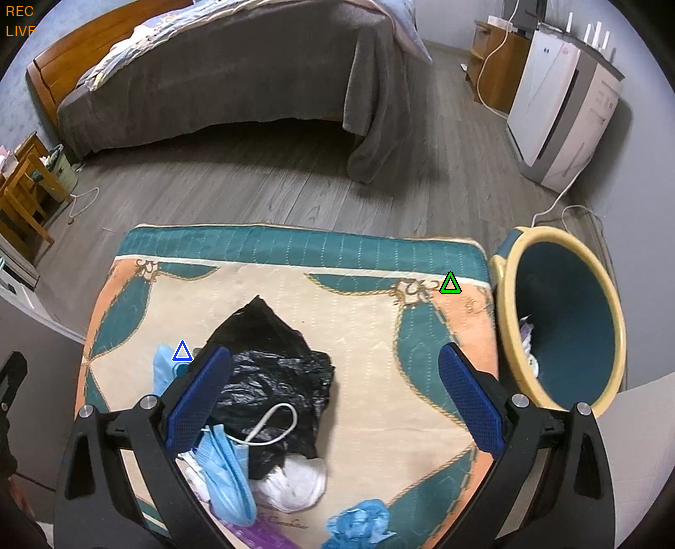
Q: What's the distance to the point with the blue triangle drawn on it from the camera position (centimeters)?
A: 24.0
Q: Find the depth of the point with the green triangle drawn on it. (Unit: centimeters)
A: 25.6
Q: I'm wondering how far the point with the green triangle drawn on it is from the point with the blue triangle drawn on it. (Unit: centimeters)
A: 29.8
